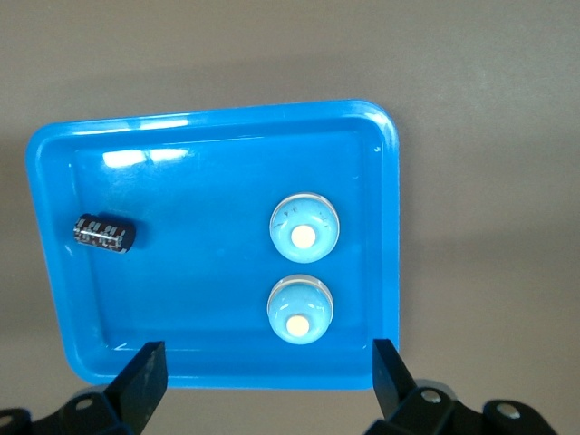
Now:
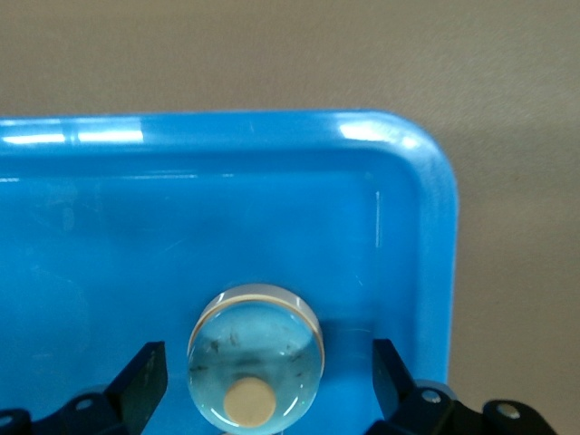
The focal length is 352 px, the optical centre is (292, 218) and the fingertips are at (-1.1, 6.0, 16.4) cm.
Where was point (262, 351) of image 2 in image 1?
[308, 213]
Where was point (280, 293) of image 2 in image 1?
[314, 194]
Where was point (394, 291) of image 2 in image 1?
[371, 191]
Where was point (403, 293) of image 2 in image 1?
[375, 190]
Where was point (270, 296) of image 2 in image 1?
[310, 195]
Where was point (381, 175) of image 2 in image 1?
[362, 132]
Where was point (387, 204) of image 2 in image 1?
[366, 147]
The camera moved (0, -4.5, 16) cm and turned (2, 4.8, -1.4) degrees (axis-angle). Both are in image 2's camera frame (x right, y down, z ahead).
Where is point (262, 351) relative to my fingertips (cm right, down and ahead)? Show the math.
In image 1: (308, 213)
Lens distortion: small
Corrected for the turn = (308, 213) rotated by (-2, -4.8, 1.4) degrees = (278, 225)
Shift in y = 225 − 351 = -126 px
Pixels from centre = 225 − 218 = 7 px
Depth = (focal length × move down − pixels from centre × move ahead) ÷ shift = (352 × (-4.5) − 7 × 16) ÷ (-126) = (-1584 − 112) ÷ (-126) = -1696 ÷ (-126) = 13.5 cm
Right of the camera = (x − centre x) × depth ÷ focal length = (262 − 292) × 13.5 ÷ 352 = -1.2 cm
Down from the camera = (y − centre y) × depth ÷ focal length = (351 − 218) × 13.5 ÷ 352 = 5.1 cm
From the fingertips = (right, down, depth) − fingertips = (-1.2, 5.1, 13.5) − (-1.1, 6.0, 16.4) = (-0.1, -0.9, -2.9) cm
Between the fingers? maybe
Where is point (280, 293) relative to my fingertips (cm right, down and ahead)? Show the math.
In image 1: (314, 194)
Lens distortion: small
Corrected for the turn = (314, 194) rotated by (-2, -4.8, 1.4) degrees = (285, 207)
Shift in y = 207 − 293 = -86 px
Pixels from centre = 207 − 218 = -11 px
Depth = (focal length × move down − pixels from centre × move ahead) ÷ shift = (352 × (-4.5) − (-11) × 16) ÷ (-86) = (-1584 − (-176)) ÷ (-86) = -1408 ÷ (-86) = 16.4 cm
Right of the camera = (x − centre x) × depth ÷ focal length = (280 − 292) × 16.4 ÷ 352 = -0.6 cm
Down from the camera = (y − centre y) × depth ÷ focal length = (293 − 218) × 16.4 ÷ 352 = 3.5 cm
From the fingertips = (right, down, depth) − fingertips = (-0.6, 3.5, 16.4) − (-1.1, 6.0, 16.4) = (0.5, -2.5, 0.0) cm
Between the fingers? no
